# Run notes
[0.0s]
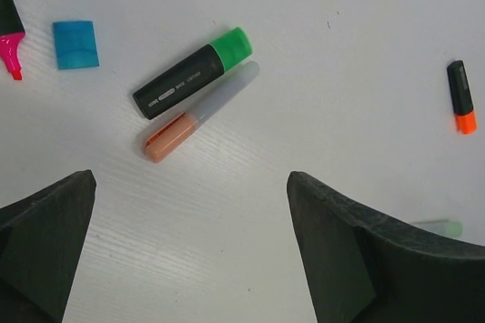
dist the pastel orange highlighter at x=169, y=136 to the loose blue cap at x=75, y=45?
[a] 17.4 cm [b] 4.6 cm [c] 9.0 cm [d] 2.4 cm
c

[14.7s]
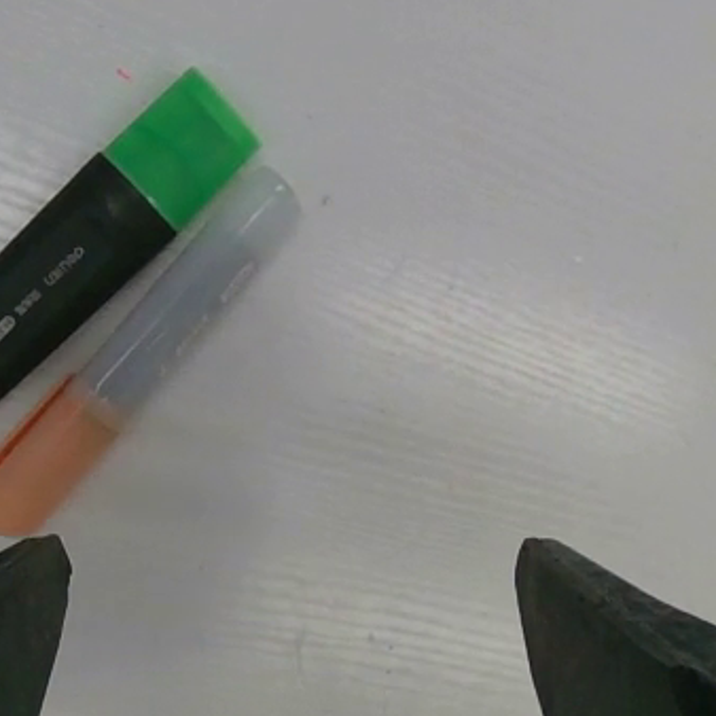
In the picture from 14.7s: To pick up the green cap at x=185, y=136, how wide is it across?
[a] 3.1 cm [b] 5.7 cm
a

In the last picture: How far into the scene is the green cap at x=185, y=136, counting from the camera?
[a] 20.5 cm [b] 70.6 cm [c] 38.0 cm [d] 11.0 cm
a

